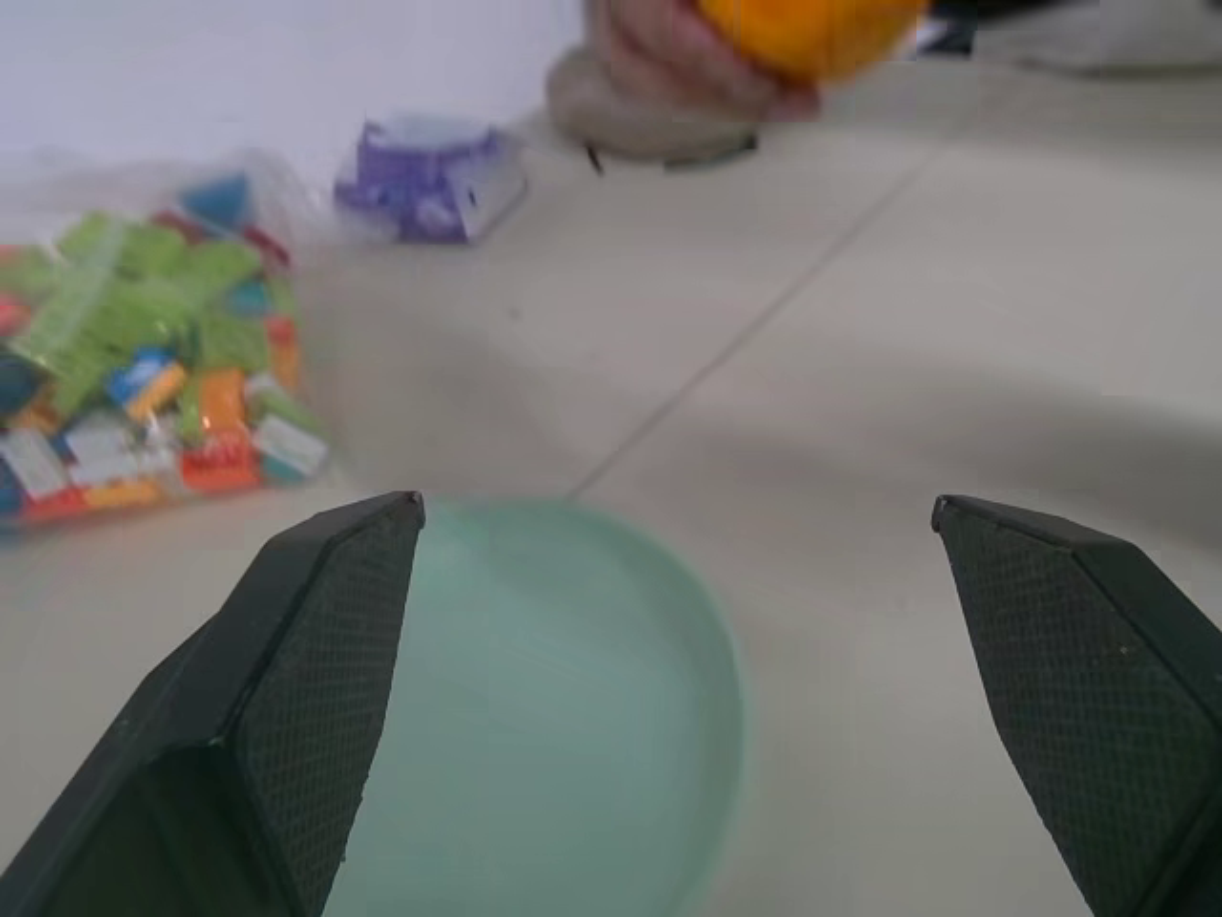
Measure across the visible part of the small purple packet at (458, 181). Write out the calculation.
True size ≈ 14.0 cm
Opposite edges: (341, 173), (526, 187)
Size in pixels = √((526 - 341)² + (187 - 173)²) = 186 px
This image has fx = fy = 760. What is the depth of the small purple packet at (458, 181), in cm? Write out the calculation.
Distance from the camera = focal length · true size / size in pixels = 760 · 14.0 / 186 = 57.2 cm
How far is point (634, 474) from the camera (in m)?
0.349
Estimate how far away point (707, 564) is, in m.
0.300
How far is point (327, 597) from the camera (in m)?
0.072
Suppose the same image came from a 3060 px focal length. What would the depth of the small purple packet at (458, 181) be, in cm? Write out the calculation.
Distance from the camera = focal length · true size / size in pixels = 3060 · 14.0 / 186 = 230.3 cm
